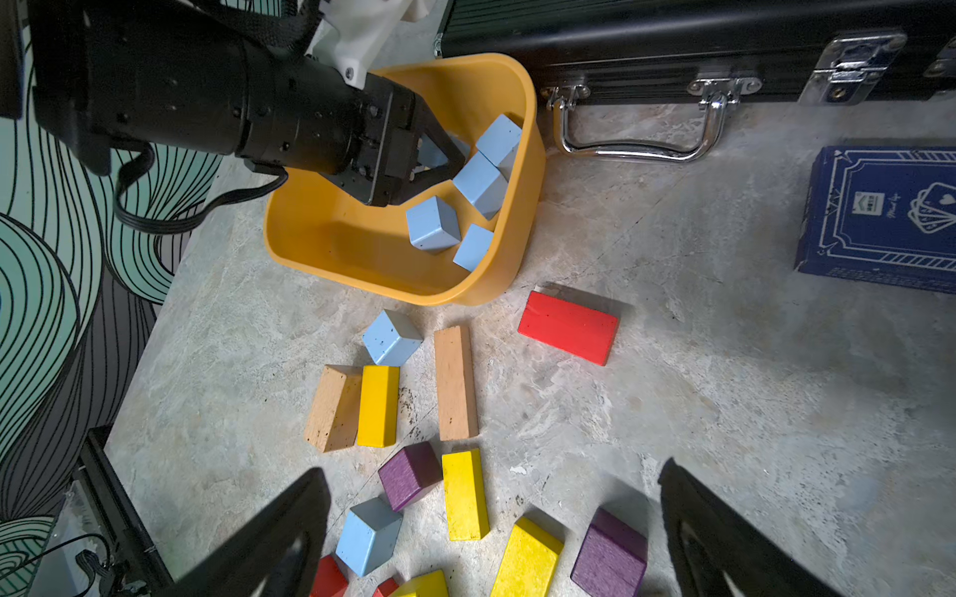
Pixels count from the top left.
Query: Where would the small matte sky-blue building blocks be in the camera's coordinate system (x right, y down, z forward)? Give x, y, z in centimetres.
Result: (-0.3, -7.5, 24.6)
